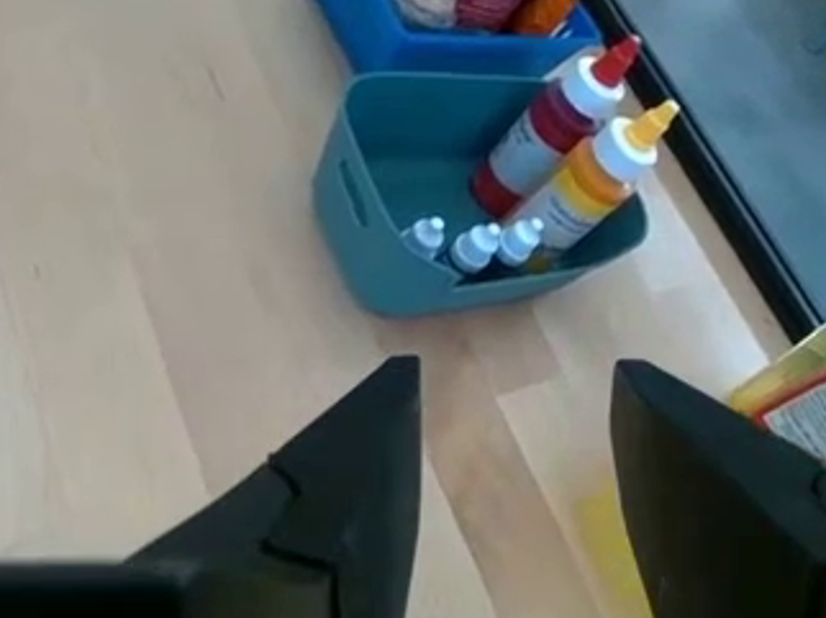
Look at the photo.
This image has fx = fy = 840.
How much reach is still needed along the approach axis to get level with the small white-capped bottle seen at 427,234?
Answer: 243 mm
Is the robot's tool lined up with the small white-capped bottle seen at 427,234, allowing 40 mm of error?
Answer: no
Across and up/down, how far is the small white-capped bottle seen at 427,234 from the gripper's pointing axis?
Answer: left by 20 mm, down by 62 mm
